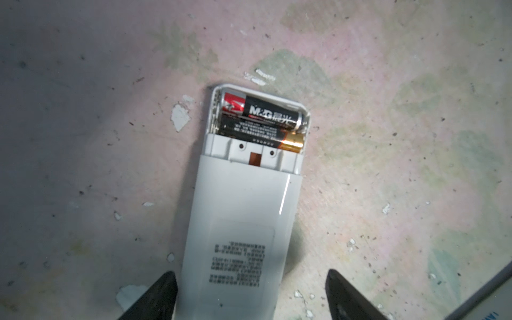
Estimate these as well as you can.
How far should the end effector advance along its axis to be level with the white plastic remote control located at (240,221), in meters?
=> 0.009 m
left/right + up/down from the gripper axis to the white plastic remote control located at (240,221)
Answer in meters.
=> left 0.003 m / up 0.028 m
